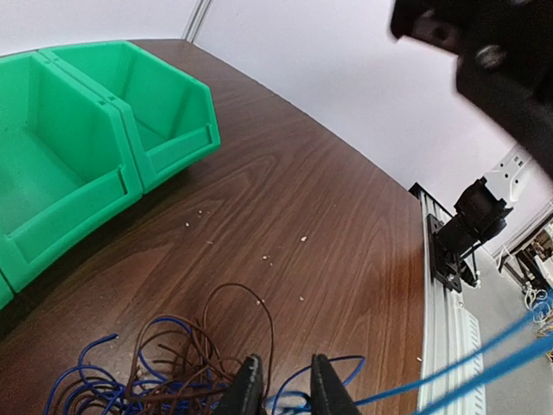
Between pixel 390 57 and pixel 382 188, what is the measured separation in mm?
289

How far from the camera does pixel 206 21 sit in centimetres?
63.6

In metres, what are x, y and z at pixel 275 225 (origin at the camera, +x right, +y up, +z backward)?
(-0.009, -0.009, -0.301)

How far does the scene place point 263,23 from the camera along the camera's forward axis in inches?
23.33

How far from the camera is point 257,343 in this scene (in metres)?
0.198

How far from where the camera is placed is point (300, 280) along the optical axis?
26.4 centimetres

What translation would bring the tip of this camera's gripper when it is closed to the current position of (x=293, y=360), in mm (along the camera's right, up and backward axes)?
(6, -56, -108)

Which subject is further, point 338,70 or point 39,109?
point 338,70

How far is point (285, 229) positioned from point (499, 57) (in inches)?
10.31

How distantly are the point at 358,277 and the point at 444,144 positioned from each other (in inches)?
17.37

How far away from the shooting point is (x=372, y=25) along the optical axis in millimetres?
509

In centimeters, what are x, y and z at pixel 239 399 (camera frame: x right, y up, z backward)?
(-1.1, -4.7, -6.4)

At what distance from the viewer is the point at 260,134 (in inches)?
16.87

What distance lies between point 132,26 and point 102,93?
0.489 meters

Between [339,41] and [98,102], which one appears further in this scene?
[339,41]

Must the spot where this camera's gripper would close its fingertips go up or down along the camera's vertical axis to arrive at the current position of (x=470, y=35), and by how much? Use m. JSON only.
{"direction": "up", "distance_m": 0.105}

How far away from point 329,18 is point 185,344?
65.7 centimetres

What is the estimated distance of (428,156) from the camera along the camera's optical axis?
59.3cm

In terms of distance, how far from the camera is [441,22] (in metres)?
0.074

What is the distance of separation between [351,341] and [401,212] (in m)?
0.319

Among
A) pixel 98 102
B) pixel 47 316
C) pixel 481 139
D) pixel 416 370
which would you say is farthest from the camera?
pixel 481 139

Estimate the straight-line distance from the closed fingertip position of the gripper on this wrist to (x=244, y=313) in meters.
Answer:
0.124

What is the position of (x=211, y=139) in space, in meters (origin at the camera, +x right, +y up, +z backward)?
(-0.074, 0.078, -0.285)

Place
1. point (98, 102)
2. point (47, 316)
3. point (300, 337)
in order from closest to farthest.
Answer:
point (47, 316) → point (98, 102) → point (300, 337)

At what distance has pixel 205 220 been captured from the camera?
257 mm

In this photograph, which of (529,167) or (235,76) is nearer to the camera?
(529,167)

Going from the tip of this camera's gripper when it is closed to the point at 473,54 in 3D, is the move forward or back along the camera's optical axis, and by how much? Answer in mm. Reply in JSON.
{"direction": "back", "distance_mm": 31}
